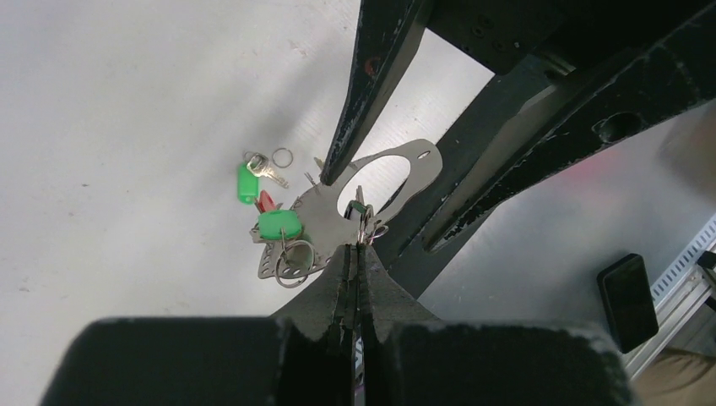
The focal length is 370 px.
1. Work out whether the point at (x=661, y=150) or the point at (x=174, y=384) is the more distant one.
the point at (x=661, y=150)
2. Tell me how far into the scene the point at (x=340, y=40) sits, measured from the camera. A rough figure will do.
0.41 m
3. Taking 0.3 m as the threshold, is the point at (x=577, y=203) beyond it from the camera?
yes
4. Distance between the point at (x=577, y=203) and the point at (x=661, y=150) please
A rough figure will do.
0.16 m
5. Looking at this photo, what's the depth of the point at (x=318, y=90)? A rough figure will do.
0.42 m
